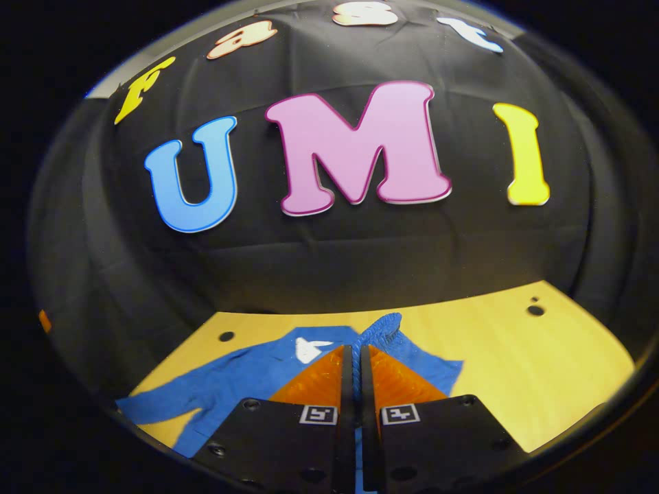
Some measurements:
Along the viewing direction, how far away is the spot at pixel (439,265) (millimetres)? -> Around 491mm.
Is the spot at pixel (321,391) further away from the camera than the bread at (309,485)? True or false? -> I can't spot any bread.
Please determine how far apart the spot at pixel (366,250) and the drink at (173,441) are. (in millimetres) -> No drink in view, so I can't say.
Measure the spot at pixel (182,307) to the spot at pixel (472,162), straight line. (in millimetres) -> Roughly 1073mm.
